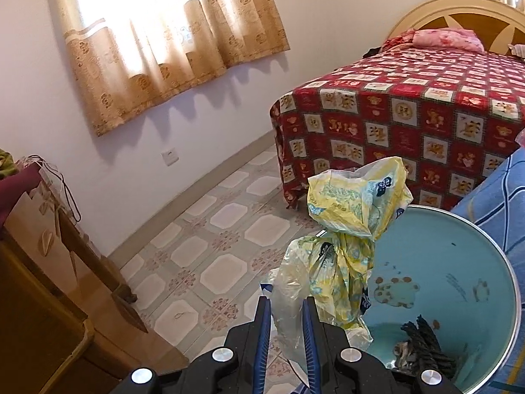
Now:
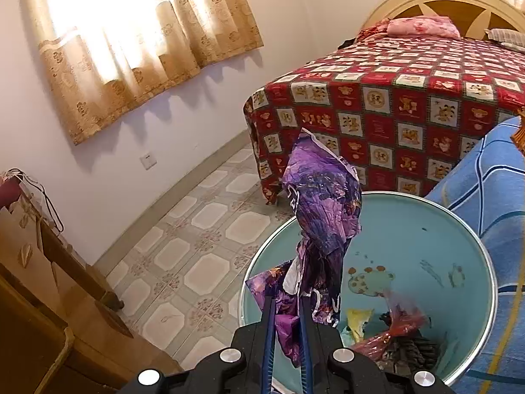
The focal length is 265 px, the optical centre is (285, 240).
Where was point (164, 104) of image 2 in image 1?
[189, 102]
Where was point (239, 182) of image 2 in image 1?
[260, 184]
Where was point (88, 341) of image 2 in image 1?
[104, 333]
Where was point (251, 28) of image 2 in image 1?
[278, 31]
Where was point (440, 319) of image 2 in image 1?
[461, 331]
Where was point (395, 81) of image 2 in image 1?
[424, 94]
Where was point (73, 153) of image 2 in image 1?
[95, 144]
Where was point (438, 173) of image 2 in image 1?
[460, 188]
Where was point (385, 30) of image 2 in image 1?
[410, 41]
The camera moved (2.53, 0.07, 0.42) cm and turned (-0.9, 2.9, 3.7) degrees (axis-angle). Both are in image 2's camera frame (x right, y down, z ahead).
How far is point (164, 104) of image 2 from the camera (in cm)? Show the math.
Match in image 1: (189, 102)
Lens distortion: too large to triangulate
Depth by eye ≈ 133.1 cm
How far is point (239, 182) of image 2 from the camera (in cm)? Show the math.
Match in image 1: (260, 184)
Lens distortion: small
Corrected for the turn = (260, 184) rotated by (0.9, -2.9, -3.7) degrees = (243, 181)
Parallax in x = 243 − 239 = 4 px, too small to triangulate
Depth by eye ≈ 156.6 cm
